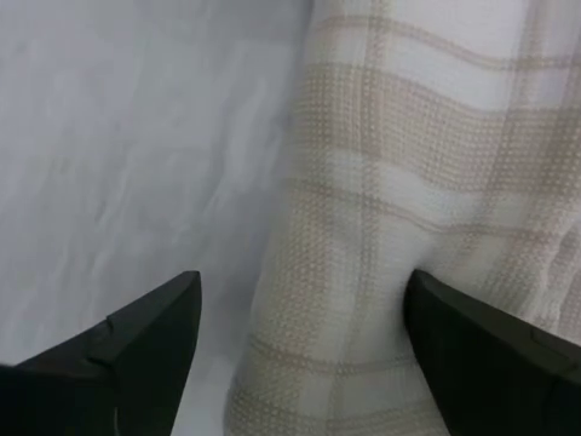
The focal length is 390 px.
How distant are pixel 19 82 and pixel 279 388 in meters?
0.108

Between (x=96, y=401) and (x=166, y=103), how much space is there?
0.081 meters

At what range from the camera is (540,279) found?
104 millimetres

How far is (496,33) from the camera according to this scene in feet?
0.363

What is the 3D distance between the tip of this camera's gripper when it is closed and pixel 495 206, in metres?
0.056

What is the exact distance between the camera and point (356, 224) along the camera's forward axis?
98 mm

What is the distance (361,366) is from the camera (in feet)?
0.332

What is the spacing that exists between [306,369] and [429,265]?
0.044 m

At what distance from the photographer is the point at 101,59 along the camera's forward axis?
0.350 ft

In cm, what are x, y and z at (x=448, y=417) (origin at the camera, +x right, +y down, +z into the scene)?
(3.5, 4.4, 8.8)

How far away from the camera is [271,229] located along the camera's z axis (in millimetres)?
102

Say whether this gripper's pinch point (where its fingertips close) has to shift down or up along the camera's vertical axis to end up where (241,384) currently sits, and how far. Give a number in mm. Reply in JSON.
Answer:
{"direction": "down", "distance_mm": 22}

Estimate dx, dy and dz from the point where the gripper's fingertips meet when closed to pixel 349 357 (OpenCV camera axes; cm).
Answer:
(0.9, 1.6, -1.0)

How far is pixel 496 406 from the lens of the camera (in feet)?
0.240

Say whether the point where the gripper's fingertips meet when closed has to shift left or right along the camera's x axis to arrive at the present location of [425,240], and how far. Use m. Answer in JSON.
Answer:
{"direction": "right", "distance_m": 0.031}

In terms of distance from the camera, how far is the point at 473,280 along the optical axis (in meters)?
0.108

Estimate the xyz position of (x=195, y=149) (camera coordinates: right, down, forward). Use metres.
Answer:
(-0.026, -0.019, 0.107)

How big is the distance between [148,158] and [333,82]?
53 millimetres

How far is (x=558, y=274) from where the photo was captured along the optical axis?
108 mm

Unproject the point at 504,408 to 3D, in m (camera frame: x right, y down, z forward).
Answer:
(0.038, 0.034, 0.071)

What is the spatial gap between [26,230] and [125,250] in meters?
0.029

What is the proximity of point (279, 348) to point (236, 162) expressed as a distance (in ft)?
0.164
